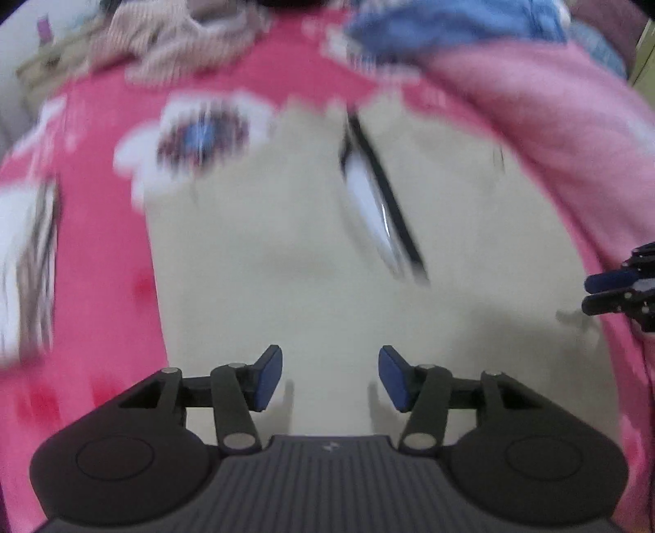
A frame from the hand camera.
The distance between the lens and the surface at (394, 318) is 25.4 cm.
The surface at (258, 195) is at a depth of 29.6 cm.
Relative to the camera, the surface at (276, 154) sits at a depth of 32.1 cm.
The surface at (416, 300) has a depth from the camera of 26.2 cm.
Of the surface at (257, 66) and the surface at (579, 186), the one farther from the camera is the surface at (257, 66).
